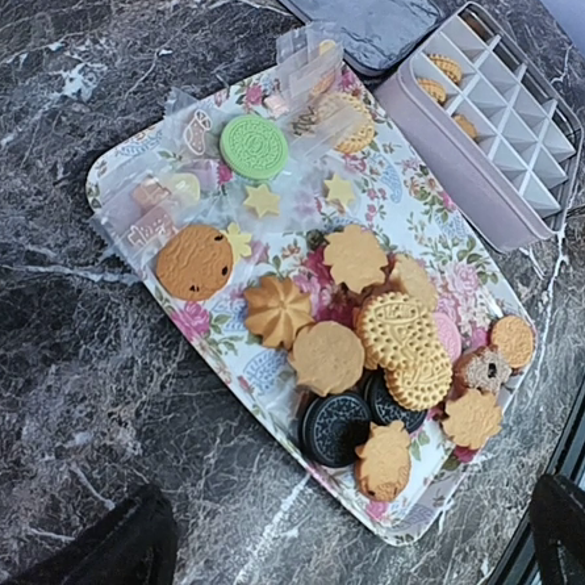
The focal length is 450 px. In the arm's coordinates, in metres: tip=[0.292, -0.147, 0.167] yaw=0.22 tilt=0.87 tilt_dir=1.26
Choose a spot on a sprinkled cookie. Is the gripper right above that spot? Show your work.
Sprinkled cookie: at (193, 268)
Going straight down, the gripper lands at: (205, 451)
Offset right in the image ≈ -0.014 m
Offset up in the image ≈ 0.095 m
Image right, in the arm's axes = (cos(yaw), sin(yaw)) = (cos(0.22), sin(0.22)) = (0.976, 0.218)
Image up, in the arm's axes = (-sin(yaw), cos(yaw)) = (-0.218, 0.976)
Move = offset right × image right + offset up × image up = -0.014 × (0.976, 0.218) + 0.095 × (-0.218, 0.976) = (-0.034, 0.090) m
New position = tip + move = (0.292, -0.147) + (-0.034, 0.090) = (0.258, -0.057) m
Distance to move = √((-0.034)² + 0.090²) = 0.096 m
Lined up (within 0.02 m)? 0.096 ≥ 0.02, so no
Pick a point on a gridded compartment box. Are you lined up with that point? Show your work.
Gridded compartment box: at (530, 137)
Going straight down, the gripper lands at: (205, 451)
Offset right in the image ≈ 0.234 m
Offset up in the image ≈ 0.235 m
Image right, in the arm's axes = (cos(yaw), sin(yaw)) = (cos(0.22), sin(0.22)) = (0.976, 0.218)
Image up, in the arm's axes = (-sin(yaw), cos(yaw)) = (-0.218, 0.976)
Move = offset right × image right + offset up × image up = 0.234 × (0.976, 0.218) + 0.235 × (-0.218, 0.976) = (0.177, 0.280) m
New position = tip + move = (0.292, -0.147) + (0.177, 0.280) = (0.469, 0.133) m
Distance to move = √(0.177² + 0.280²) = 0.331 m
Lined up (within 0.02 m)? 0.331 ≥ 0.02, so no
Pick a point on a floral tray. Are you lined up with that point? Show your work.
Floral tray: at (401, 203)
Going straight down, the gripper lands at: (205, 451)
Offset right in the image ≈ 0.131 m
Offset up in the image ≈ 0.168 m
Image right, in the arm's axes = (cos(yaw), sin(yaw)) = (cos(0.22), sin(0.22)) = (0.976, 0.218)
Image up, in the arm's axes = (-sin(yaw), cos(yaw)) = (-0.218, 0.976)
Move = offset right × image right + offset up × image up = 0.131 × (0.976, 0.218) + 0.168 × (-0.218, 0.976) = (0.091, 0.193) m
New position = tip + move = (0.292, -0.147) + (0.091, 0.193) = (0.383, 0.046) m
Distance to move = √(0.091² + 0.193²) = 0.213 m
Lined up (within 0.02 m)? 0.213 ≥ 0.02, so no
